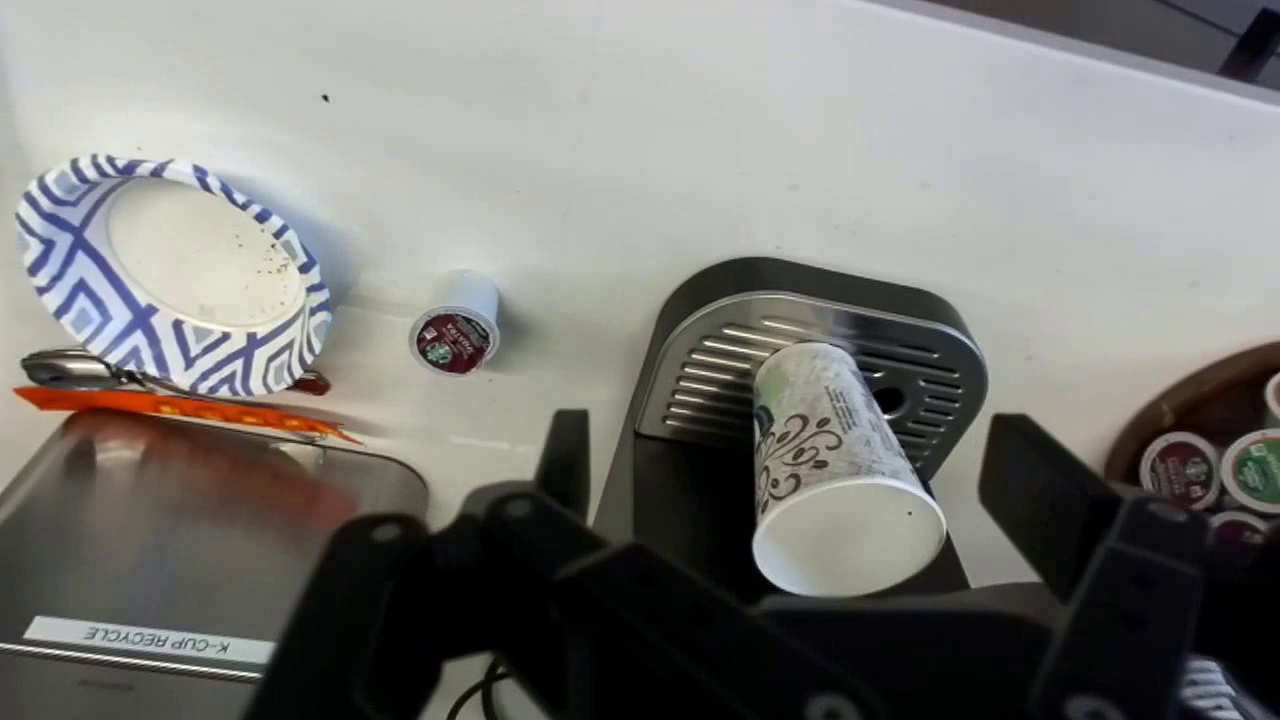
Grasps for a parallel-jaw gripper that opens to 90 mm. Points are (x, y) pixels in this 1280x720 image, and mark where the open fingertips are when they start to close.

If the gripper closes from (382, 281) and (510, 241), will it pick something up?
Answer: No

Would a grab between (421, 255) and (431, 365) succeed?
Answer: Yes

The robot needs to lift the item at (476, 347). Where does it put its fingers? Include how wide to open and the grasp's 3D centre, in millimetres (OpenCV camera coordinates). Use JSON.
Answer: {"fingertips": [[403, 297], [518, 332]], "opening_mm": 67, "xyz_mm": [-105, -27, 423]}

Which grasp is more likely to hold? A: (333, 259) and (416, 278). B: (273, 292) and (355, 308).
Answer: B

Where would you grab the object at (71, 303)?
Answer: [[257, 304], [333, 354]]

